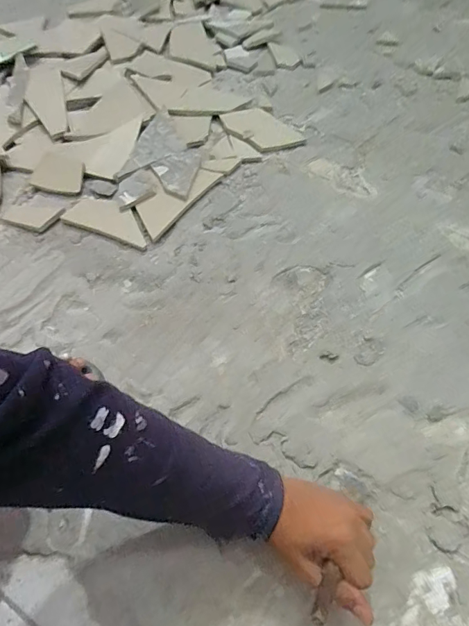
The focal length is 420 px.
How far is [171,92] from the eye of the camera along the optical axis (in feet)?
3.041

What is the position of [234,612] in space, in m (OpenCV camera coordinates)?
(0.000, 0.316, 0.446)

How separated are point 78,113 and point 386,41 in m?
0.790

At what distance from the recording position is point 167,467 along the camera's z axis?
349mm

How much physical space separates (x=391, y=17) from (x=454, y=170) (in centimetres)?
60.9

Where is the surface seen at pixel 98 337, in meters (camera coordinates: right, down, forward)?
(-0.196, 0.036, 0.609)

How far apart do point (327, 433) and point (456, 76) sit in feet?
3.090

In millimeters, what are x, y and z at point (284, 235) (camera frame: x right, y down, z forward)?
(84, -132, 718)

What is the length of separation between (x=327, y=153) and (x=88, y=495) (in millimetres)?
753

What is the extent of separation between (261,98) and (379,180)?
1.068ft

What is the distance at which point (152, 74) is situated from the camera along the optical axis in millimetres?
960

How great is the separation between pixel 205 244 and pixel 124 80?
494mm

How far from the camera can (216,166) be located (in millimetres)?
799

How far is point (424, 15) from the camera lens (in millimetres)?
1149

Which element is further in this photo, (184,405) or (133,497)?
(184,405)

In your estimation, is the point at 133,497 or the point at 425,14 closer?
the point at 133,497

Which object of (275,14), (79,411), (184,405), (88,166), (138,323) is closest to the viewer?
(79,411)

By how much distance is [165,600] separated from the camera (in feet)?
1.466

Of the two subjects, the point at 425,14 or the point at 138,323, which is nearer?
the point at 138,323

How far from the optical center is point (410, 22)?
3.675 feet

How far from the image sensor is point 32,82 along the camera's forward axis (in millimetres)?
880

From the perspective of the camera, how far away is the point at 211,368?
586mm

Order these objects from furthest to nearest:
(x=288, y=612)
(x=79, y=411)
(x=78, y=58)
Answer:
(x=78, y=58) > (x=288, y=612) > (x=79, y=411)
